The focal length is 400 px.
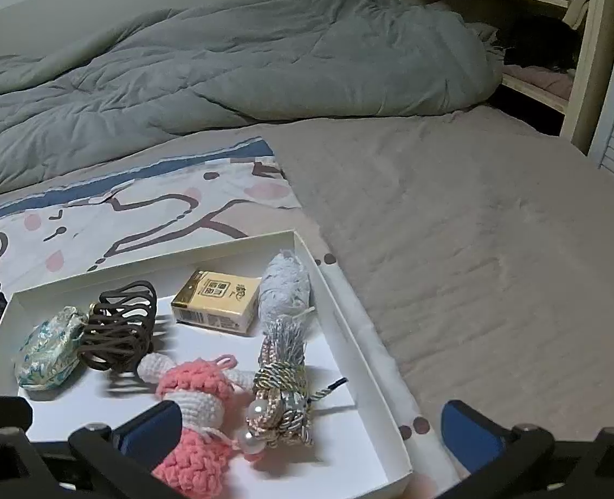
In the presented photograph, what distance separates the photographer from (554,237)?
0.520m

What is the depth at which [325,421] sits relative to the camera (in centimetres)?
28.6

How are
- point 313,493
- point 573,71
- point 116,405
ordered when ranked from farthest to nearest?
1. point 573,71
2. point 116,405
3. point 313,493

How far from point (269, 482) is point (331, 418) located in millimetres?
71

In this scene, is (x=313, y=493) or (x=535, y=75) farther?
(x=535, y=75)

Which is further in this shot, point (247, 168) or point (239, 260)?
point (247, 168)

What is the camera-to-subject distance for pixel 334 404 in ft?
0.978

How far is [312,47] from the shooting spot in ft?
3.053

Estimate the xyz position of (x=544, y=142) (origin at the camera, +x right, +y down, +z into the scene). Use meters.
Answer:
(0.529, -0.258, 0.780)

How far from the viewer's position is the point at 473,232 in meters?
0.523

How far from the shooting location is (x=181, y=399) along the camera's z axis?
248mm

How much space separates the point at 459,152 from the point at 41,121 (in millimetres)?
862

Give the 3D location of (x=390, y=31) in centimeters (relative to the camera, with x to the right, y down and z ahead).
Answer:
(21.4, -58.6, 94.6)

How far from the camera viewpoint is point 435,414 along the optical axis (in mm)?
310

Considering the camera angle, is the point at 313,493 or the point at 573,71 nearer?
the point at 313,493

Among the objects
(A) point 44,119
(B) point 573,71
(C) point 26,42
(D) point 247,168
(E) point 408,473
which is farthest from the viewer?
(C) point 26,42

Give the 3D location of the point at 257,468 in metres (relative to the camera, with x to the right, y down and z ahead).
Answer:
(-0.036, 0.152, 0.250)

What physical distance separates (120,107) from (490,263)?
74.4 centimetres

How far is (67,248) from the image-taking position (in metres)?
0.479

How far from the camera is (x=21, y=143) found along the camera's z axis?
664 mm

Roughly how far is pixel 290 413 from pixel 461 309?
0.247 meters

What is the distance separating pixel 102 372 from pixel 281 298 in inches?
7.06

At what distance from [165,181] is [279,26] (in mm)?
645
